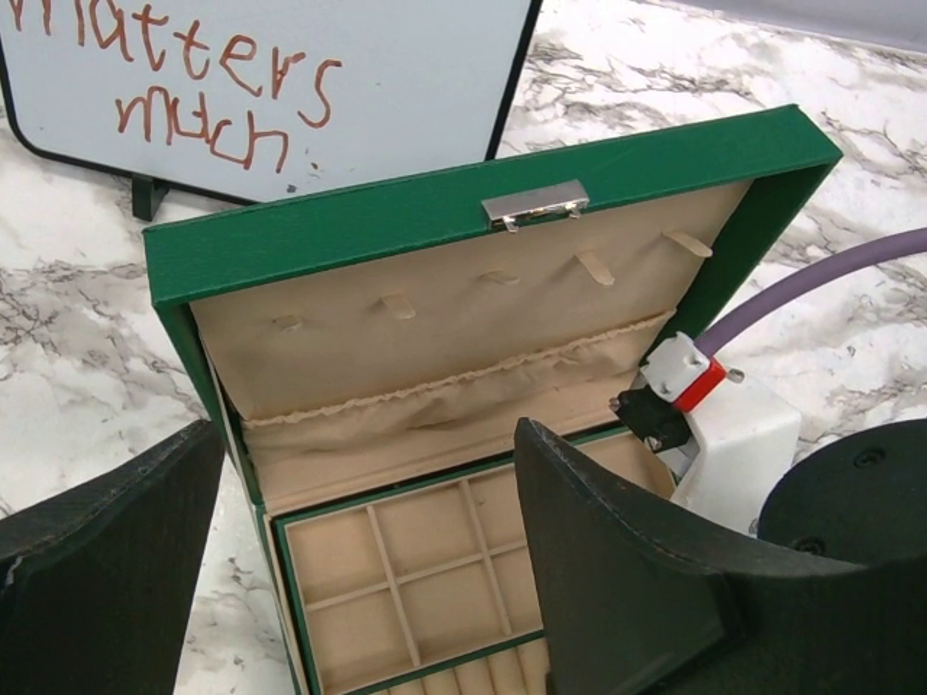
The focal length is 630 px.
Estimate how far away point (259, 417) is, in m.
0.272
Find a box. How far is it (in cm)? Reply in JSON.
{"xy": [401, 312], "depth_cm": 21.7}
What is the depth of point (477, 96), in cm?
34.2
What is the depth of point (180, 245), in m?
0.180
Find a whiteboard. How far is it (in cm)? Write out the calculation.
Position in the image: (252, 100)
Edge pixels: (6, 100), (510, 100)
Span in pixels = 510 - 6 = 504 px
Real span ≈ 30.5 cm
Distance from the camera = focal length × real span / span in pixels = 630 × 30.5 / 504 = 38.1 cm
